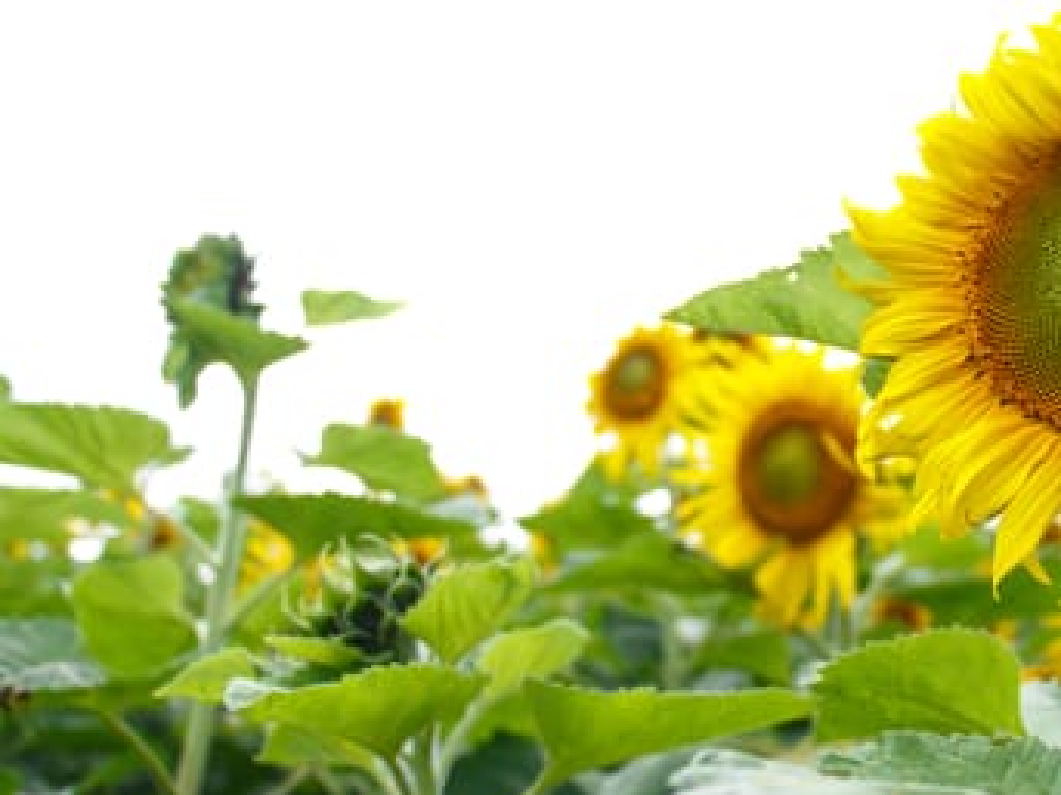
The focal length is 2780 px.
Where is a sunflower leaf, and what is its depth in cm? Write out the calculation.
Pixel: (644, 722)
Opposite edges: (533, 728), (808, 706)
Size in pixels = √((808 − 533)² + (728 − 706)²) = 276 px
Actual size ≈ 13.0 cm
Depth = focal length × actual size ÷ size in pixels = 2780 × 13.0 ÷ 276 = 130.9 cm
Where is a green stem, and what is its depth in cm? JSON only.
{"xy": [218, 614], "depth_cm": 178.2}
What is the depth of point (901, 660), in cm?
123.0
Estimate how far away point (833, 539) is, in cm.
207.0
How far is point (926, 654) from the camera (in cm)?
122.4
